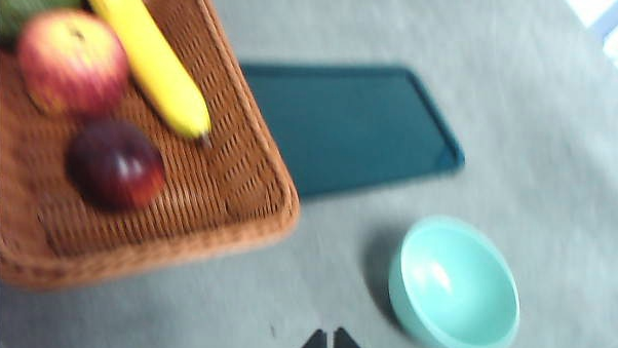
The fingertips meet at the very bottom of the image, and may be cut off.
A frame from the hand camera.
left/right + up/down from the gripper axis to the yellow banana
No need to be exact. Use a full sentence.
Depth aside, aligning with the yellow banana needs a move of 14 centimeters to the left and 7 centimeters up.
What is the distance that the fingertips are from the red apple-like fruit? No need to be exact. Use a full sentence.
The red apple-like fruit lies roughly 29 centimeters from the fingertips.
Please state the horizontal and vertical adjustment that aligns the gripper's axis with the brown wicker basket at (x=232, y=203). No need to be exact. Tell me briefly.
Shift 8 centimeters to the left and 4 centimeters down.
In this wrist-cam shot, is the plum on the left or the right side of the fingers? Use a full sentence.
From the hand's current position, the plum is to the left.
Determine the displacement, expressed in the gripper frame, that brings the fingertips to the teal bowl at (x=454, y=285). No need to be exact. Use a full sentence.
Shift 12 centimeters to the right, 14 centimeters down and 31 centimeters forward.
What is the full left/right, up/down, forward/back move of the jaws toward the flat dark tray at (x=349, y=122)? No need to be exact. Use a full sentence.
Expressed in the hand's own frame, the displacement to the flat dark tray is 2 centimeters to the right, 0 centimeters up and 41 centimeters forward.
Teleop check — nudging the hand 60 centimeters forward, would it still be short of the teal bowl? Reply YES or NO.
NO
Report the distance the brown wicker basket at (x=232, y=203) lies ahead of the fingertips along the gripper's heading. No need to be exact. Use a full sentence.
The axial distance from the jaws to the brown wicker basket is 26 centimeters.
